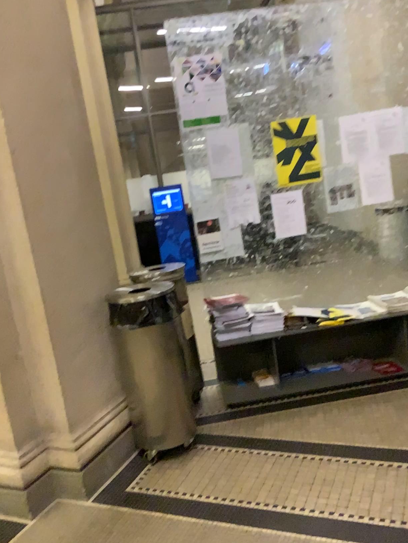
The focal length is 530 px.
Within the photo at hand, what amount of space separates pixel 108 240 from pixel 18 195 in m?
0.76

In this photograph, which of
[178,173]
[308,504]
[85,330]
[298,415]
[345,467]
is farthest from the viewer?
[178,173]

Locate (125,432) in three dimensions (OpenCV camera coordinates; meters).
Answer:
(-0.43, 0.88, 2.90)

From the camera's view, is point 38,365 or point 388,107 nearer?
point 38,365

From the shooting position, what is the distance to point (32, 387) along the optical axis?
2.62 metres

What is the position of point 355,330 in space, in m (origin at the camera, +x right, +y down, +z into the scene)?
(1.05, 0.41, 3.67)

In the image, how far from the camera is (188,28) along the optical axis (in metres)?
3.25

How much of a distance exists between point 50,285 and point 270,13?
2.17m

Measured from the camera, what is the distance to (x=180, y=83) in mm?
3307

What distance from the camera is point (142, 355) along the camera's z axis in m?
2.67

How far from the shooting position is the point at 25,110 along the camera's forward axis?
246cm

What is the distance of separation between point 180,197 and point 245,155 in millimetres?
511

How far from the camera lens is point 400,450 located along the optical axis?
2.53 metres

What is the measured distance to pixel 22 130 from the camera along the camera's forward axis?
8.01 ft

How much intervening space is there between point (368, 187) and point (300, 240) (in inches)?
22.4

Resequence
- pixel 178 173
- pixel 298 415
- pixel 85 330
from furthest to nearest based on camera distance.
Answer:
pixel 178 173 → pixel 298 415 → pixel 85 330

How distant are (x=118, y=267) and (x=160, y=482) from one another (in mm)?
1262

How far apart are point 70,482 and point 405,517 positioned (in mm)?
1531

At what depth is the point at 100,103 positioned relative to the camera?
3.01m

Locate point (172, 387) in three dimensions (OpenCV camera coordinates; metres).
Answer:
(-0.16, 0.60, 2.73)

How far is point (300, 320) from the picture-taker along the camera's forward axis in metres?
3.57

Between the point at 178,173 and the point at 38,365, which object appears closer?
the point at 38,365
